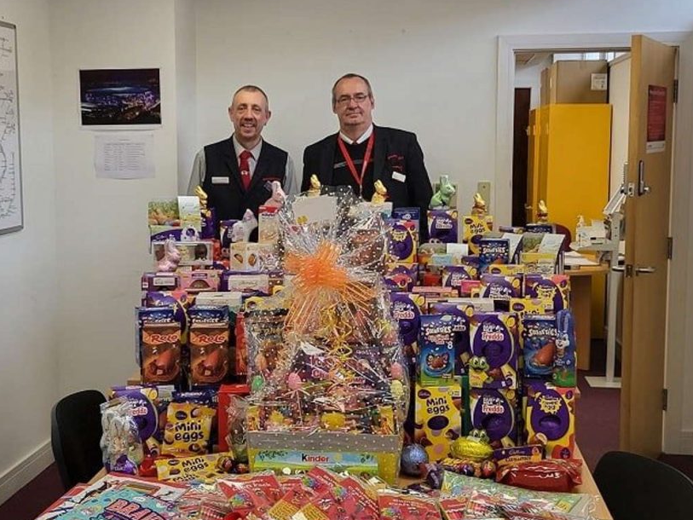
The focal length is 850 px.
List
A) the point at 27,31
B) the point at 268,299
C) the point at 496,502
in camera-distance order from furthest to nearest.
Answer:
the point at 27,31
the point at 268,299
the point at 496,502

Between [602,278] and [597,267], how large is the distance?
0.87m

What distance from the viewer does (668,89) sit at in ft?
14.2

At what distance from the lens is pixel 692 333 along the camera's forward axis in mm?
4534

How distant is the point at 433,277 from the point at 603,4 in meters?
2.59

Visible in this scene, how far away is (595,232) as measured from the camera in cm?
617

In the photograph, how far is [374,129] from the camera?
4335mm

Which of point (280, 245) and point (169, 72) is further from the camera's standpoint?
point (169, 72)

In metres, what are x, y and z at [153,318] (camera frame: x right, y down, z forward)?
(-0.52, 0.16, 2.30)

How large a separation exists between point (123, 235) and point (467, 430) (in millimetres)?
2854

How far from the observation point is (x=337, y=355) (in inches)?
86.0

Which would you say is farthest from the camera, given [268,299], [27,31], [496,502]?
[27,31]

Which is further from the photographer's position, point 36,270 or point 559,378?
point 36,270

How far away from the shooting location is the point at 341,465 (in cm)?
202

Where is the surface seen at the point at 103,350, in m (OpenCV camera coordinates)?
(-1.33, 0.50, 4.62)

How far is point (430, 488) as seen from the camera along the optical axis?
2.04 meters

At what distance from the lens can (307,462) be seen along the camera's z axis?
79.7 inches

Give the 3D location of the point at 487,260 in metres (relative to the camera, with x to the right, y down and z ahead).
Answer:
(0.45, 0.00, 2.71)

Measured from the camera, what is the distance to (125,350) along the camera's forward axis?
15.2 feet

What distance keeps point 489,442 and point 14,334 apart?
109 inches

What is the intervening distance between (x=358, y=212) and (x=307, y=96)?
2.38 meters

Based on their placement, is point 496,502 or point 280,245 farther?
point 280,245

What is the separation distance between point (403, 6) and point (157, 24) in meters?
1.33
